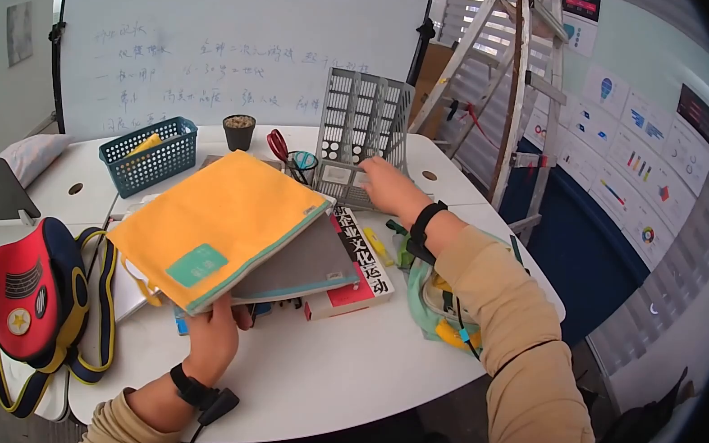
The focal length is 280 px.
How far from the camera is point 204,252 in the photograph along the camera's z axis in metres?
0.327

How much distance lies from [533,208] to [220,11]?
1.683 meters

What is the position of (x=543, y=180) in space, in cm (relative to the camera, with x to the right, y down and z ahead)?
(97.0, -19.1, 115.5)

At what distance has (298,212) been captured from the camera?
1.483ft

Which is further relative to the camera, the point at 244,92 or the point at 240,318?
the point at 244,92

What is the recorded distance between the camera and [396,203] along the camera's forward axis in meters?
0.479

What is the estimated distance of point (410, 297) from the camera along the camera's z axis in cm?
54.0

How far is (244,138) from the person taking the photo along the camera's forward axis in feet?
2.690

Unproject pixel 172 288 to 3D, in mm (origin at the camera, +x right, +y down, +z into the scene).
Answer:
(-208, 82, 263)

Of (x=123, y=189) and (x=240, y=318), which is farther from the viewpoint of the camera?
(x=123, y=189)

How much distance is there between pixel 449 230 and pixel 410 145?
770 mm

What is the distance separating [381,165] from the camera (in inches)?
21.13

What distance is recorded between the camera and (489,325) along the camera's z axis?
35.2cm

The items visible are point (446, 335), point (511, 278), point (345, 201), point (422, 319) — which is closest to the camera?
point (511, 278)

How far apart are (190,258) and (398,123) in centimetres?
70.5

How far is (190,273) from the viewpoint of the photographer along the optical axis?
0.293m

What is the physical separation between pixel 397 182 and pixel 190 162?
0.602 metres

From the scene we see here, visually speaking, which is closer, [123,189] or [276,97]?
[123,189]

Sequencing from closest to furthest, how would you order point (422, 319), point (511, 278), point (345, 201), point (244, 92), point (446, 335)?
point (511, 278) → point (446, 335) → point (422, 319) → point (345, 201) → point (244, 92)

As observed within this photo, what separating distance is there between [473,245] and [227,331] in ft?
1.182

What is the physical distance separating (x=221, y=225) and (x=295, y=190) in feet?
0.540

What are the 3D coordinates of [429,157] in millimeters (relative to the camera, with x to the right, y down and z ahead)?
(306, -250, 1064)

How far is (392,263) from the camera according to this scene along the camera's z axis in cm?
61.9
